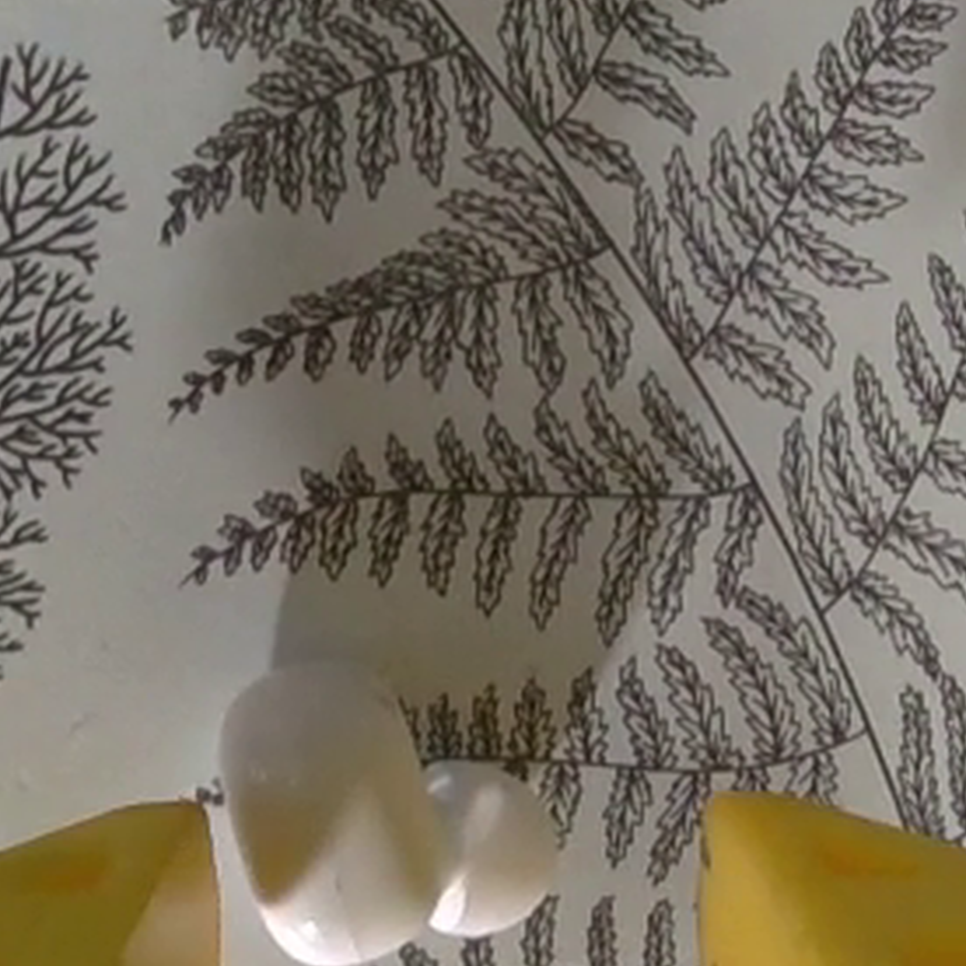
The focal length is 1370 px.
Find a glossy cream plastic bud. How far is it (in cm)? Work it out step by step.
Location: (369, 848)
Edges: (351, 667), (418, 932)
Size in the image = sqrt((418 - 351)^2 + (932 - 667)^2) = 273 px
True size ≈ 2.0 cm
Distance = focal length * true size / size in the image = 1370 * 2.0 / 273 = 10.0 cm
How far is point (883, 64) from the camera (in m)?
0.113
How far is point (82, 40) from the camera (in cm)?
9.8
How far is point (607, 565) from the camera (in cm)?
11.0
